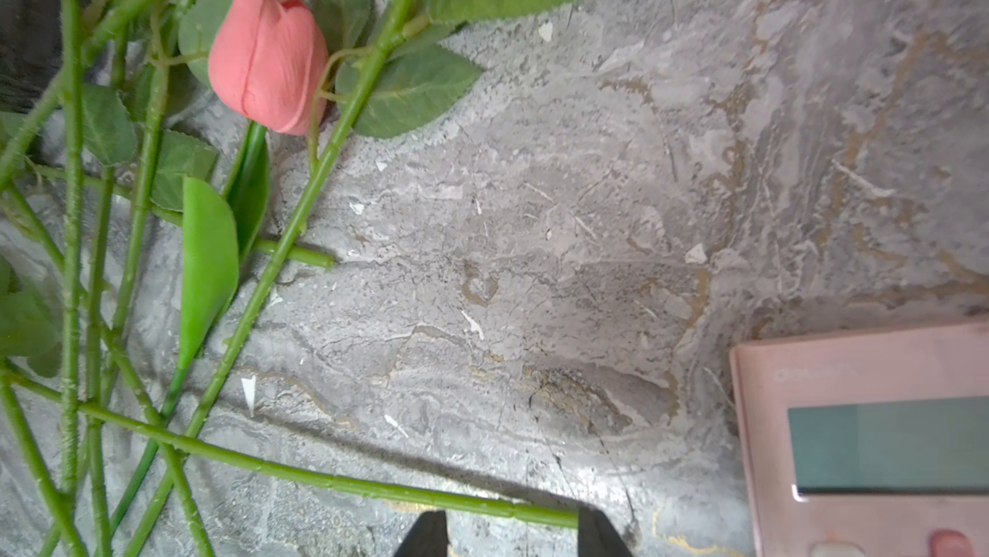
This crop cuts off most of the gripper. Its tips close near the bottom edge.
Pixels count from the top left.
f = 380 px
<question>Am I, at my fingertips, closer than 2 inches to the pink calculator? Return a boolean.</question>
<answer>false</answer>
